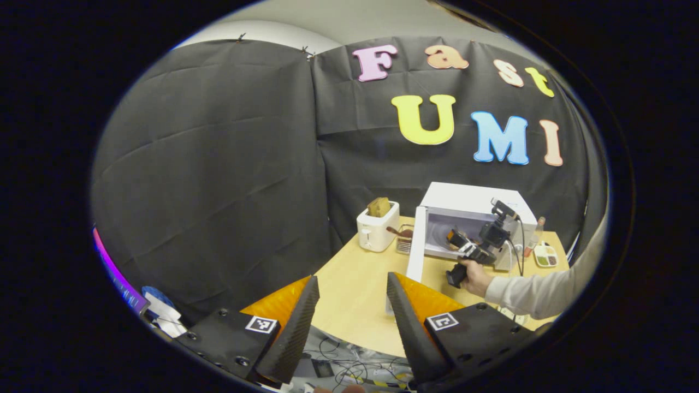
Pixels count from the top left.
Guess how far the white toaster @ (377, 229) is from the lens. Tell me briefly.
About 69 centimeters from the camera.
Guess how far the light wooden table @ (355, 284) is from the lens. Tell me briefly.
About 58 centimeters from the camera.
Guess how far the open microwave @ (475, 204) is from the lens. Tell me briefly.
About 52 centimeters from the camera.
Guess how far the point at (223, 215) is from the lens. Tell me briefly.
About 64 centimeters from the camera.
